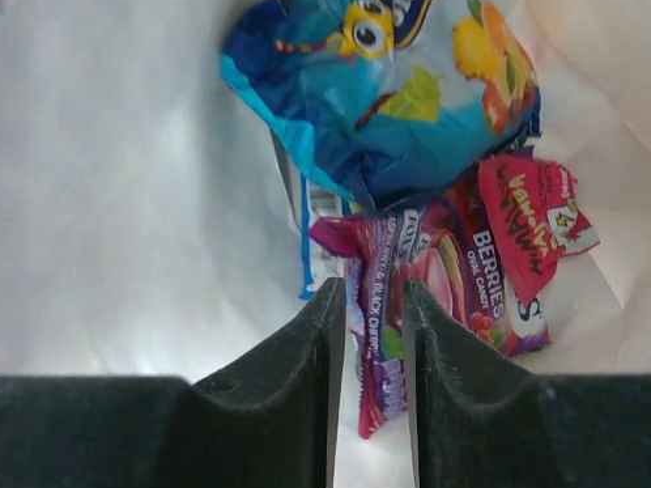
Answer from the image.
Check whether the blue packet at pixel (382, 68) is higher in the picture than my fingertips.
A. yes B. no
A
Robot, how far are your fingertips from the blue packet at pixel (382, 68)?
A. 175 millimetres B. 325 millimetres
A
